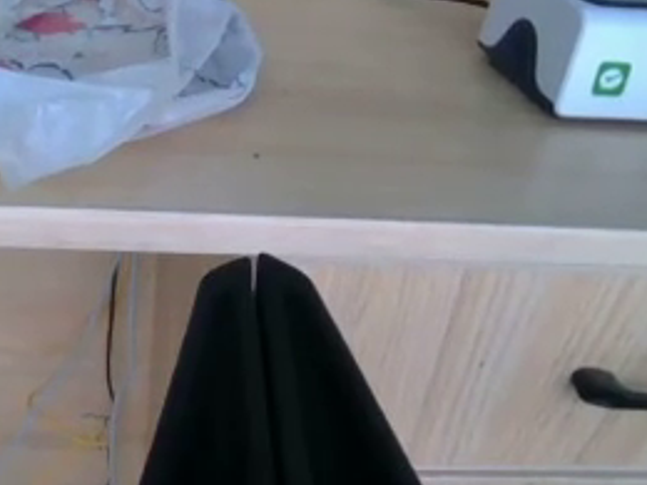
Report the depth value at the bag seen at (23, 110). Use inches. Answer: 9.7 inches
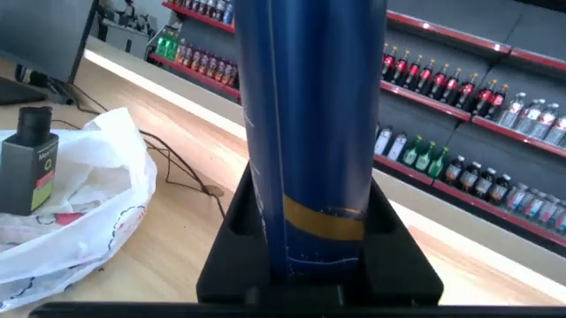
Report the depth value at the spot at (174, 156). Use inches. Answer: 23.4 inches
